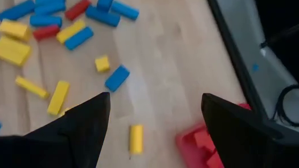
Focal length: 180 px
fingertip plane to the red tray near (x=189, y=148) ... 9.6 inches
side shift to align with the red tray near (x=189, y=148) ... right by 4.2 inches
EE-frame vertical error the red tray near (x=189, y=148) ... down by 11.0 inches
